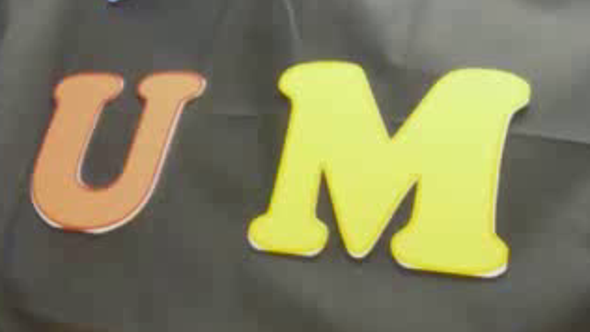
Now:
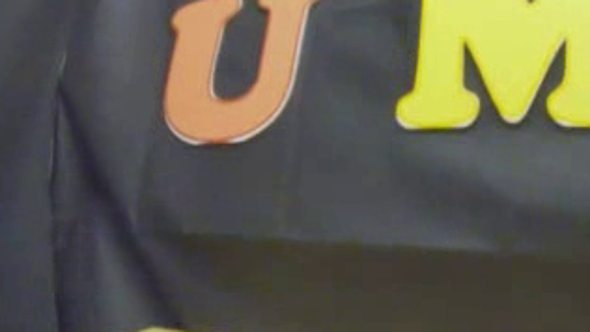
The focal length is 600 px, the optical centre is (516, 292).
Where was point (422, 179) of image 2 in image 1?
[265, 301]
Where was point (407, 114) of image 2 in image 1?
[259, 235]
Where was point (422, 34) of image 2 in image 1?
[284, 154]
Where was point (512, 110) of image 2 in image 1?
[357, 246]
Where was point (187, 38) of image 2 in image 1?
[65, 112]
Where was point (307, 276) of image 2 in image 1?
out of view
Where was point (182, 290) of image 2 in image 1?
out of view
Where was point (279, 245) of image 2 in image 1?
out of view
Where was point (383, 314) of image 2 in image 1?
out of view
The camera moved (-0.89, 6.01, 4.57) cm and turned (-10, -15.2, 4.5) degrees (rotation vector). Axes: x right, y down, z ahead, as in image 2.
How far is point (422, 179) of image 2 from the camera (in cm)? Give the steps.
In image 1: (265, 301)
Lens distortion: too large to triangulate
Estimated depth ≈ 77.8 cm
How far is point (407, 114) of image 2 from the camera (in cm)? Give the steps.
In image 1: (259, 235)
Lens distortion: too large to triangulate
Estimated depth ≈ 77.7 cm
